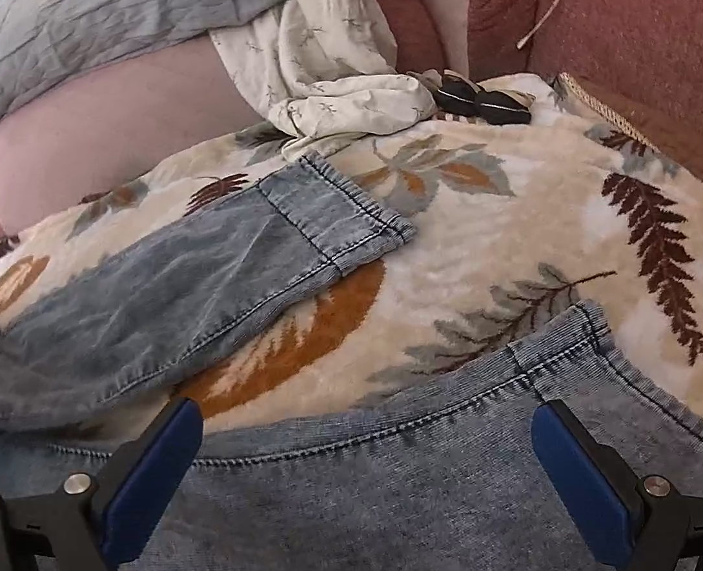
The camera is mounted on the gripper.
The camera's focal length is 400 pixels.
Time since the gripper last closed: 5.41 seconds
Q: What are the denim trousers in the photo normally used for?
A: Wearing on the legs
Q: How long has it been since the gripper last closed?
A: It has been 5.41 seconds since the gripper last closed.
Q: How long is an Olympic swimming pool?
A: 50 metres
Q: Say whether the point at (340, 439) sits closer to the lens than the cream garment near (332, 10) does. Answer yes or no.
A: Yes.
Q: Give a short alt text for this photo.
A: A gripper with two blue pads hovers over denim trousers spread on a patterned blanket.
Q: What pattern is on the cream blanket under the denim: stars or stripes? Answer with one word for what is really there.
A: Leaves
